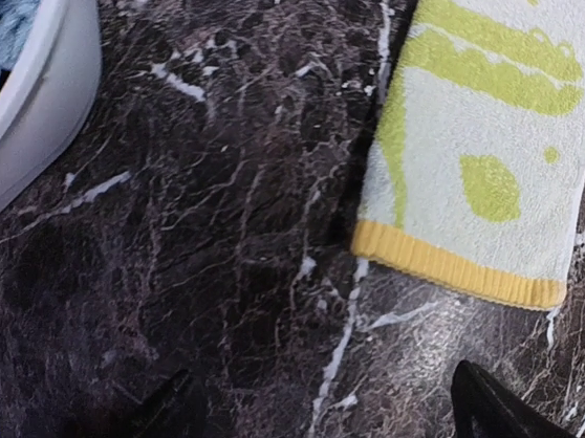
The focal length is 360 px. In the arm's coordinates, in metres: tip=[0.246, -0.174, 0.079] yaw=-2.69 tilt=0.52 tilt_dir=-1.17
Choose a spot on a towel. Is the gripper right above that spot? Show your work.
Towel: pixel (480, 152)
Where the gripper would land: (324, 329)
Gap right in the picture ≈ 0.076 m
Gap up in the picture ≈ 0.081 m
Picture right, in the arm's axes = (cos(yaw), sin(yaw)) = (cos(-2.69), sin(-2.69)) = (-0.900, -0.436)
Picture up, in the arm's axes = (-sin(yaw), cos(yaw)) = (0.436, -0.900)
Move = gap right * picture right + gap up * picture up = 0.076 * (-0.900, -0.436) + 0.081 * (0.436, -0.900) = (-0.033, -0.106) m
Target = tip + move = (0.246, -0.174) + (-0.033, -0.106) = (0.213, -0.280) m
Length of the move = sqrt((-0.033)^2 + (-0.106)^2) = 0.111 m
Lined up (within 0.02 m)? 0.111 >= 0.02, so no
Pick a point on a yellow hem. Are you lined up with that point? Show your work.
Yellow hem: pixel (383, 243)
Where the gripper would land: (324, 329)
Gap right in the picture ≈ 0.024 m
Gap up in the picture ≈ 0.040 m
Picture right, in the arm's axes = (cos(yaw), sin(yaw)) = (cos(-2.69), sin(-2.69)) = (-0.900, -0.436)
Picture up, in the arm's axes = (-sin(yaw), cos(yaw)) = (0.436, -0.900)
Move = gap right * picture right + gap up * picture up = 0.024 * (-0.900, -0.436) + 0.040 * (0.436, -0.900) = (-0.004, -0.046) m
Target = tip + move = (0.246, -0.174) + (-0.004, -0.046) = (0.242, -0.220) m
Length of the move = sqrt((-0.004)^2 + (-0.046)^2) = 0.046 m
Lined up (within 0.02 m)? 0.046 >= 0.02, so no
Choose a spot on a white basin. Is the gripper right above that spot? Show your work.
White basin: pixel (47, 96)
Where the gripper would land: (324, 329)
Gap right in the picture ≈ -0.110 m
Gap up in the picture ≈ 0.098 m
Picture right, in the arm's axes = (cos(yaw), sin(yaw)) = (cos(-2.69), sin(-2.69)) = (-0.900, -0.436)
Picture up, in the arm's axes = (-sin(yaw), cos(yaw)) = (0.436, -0.900)
Move = gap right * picture right + gap up * picture up = -0.110 * (-0.900, -0.436) + 0.098 * (0.436, -0.900) = (0.142, -0.040) m
Target = tip + move = (0.246, -0.174) + (0.142, -0.040) = (0.388, -0.214) m
Length of the move = sqrt(0.142^2 + (-0.040)^2) = 0.148 m
Lined up (within 0.02 m)? 0.148 >= 0.02, so no
